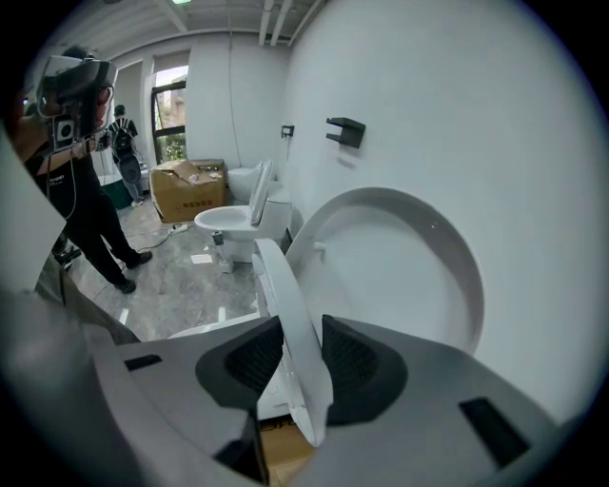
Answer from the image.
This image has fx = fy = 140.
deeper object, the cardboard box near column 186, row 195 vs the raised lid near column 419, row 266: cardboard box
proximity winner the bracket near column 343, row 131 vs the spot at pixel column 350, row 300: spot at pixel column 350, row 300
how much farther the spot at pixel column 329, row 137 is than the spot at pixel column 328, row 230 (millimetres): 270
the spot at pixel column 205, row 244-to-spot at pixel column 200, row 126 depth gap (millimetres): 277
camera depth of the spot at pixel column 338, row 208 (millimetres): 233
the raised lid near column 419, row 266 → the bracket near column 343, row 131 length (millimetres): 625
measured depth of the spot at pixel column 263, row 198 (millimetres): 859
